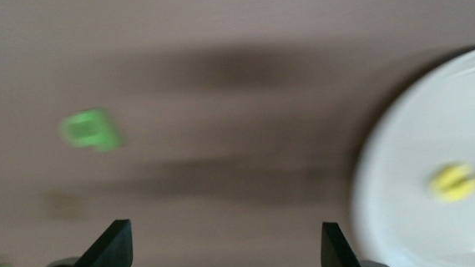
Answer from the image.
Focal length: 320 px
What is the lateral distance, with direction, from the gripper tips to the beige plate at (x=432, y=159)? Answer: Right: 13.8 cm.
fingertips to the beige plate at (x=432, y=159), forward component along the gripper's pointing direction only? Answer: 6.1 cm.
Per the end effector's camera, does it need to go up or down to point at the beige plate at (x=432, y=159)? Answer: Up.
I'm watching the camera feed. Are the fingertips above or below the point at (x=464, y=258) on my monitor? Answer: Above.
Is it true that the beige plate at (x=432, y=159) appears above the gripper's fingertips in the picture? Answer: Yes.
